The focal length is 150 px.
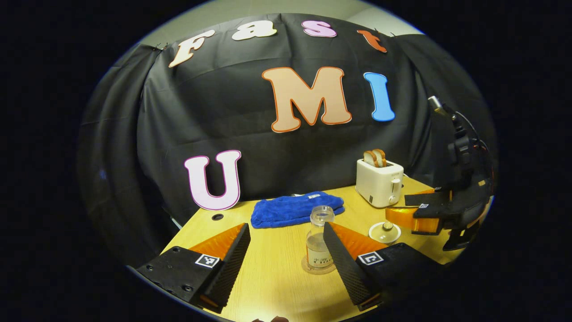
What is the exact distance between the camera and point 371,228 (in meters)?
0.269

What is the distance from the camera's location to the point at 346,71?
0.482 meters

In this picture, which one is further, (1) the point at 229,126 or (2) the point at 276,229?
(1) the point at 229,126

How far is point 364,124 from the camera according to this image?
1.805 feet

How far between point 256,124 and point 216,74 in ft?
1.078

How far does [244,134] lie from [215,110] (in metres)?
0.172

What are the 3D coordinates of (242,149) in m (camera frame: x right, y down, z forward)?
(-0.175, -0.065, 0.555)

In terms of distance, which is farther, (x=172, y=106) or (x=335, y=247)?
(x=172, y=106)

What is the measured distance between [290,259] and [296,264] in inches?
0.83

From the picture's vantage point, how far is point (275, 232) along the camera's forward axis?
38.3 centimetres

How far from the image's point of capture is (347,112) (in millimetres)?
527

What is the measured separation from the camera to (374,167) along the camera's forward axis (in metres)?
0.417

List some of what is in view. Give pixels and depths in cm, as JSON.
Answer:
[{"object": "bottle", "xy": [319, 244], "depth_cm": 18.4}, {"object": "teacup", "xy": [384, 231], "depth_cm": 24.5}]

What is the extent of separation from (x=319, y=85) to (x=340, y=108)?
0.136 meters

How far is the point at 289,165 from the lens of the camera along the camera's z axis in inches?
22.99

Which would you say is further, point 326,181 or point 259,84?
point 326,181

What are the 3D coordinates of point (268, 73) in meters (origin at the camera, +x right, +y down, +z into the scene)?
(-0.070, -0.407, 0.465)

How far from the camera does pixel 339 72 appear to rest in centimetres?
48.0
